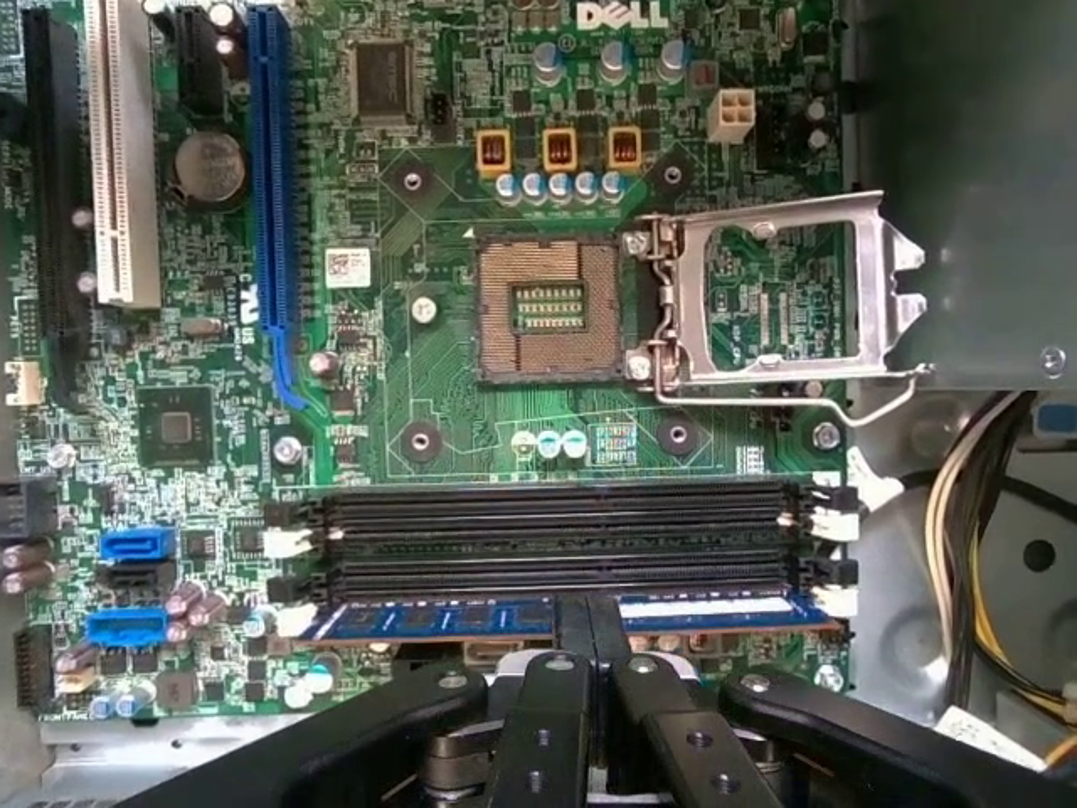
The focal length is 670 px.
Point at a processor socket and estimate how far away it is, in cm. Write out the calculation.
Position in the image: (539, 307)
Edge pixels: (550, 241), (550, 381)
Size in pixels = 381 − 241 = 140 px
Physical size ≈ 4.0 cm
Depth = focal length × physical size ÷ size in pixels = 670 × 4.0 ÷ 140 = 19.1 cm
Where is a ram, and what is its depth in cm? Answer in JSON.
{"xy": [440, 621], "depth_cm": 17.6}
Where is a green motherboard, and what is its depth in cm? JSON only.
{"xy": [423, 406], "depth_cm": 19.5}
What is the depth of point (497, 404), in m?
0.195
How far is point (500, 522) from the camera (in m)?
0.191
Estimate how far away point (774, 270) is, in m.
0.194
